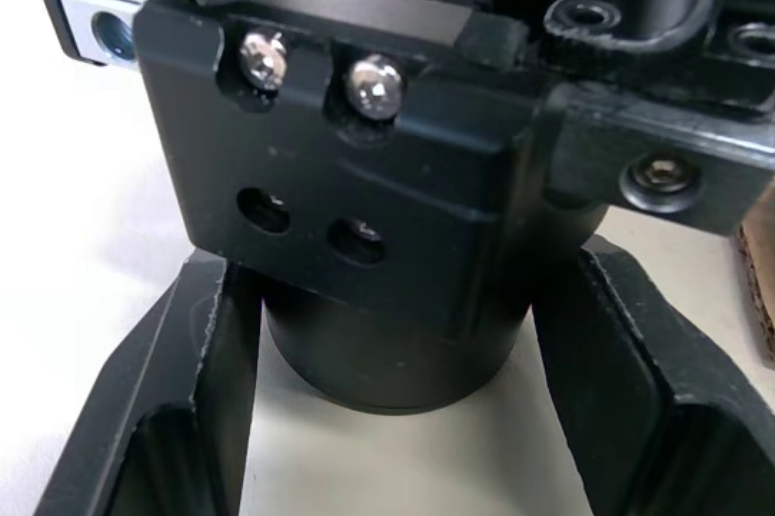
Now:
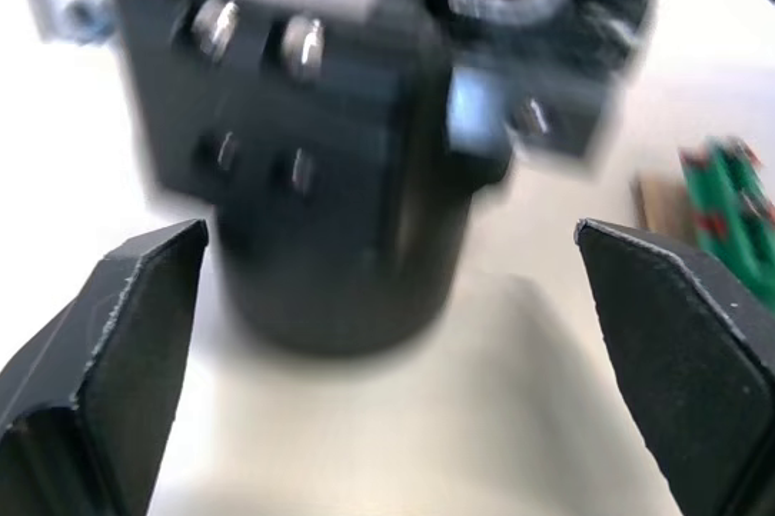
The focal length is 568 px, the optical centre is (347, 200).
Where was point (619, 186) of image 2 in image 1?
hidden
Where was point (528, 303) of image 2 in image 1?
hidden
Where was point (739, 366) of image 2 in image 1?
on the gripper
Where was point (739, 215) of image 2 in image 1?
out of view
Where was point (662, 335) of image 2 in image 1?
on the gripper
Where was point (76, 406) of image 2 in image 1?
on the gripper
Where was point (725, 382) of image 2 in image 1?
on the gripper
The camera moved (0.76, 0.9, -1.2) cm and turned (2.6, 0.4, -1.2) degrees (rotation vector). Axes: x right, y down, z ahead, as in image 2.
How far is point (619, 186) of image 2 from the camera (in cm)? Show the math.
In image 1: hidden, so can't triangulate
Estimated depth ≈ 14.8 cm
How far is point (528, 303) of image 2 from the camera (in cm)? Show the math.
In image 1: hidden, so can't triangulate
Estimated depth ≈ 11.6 cm
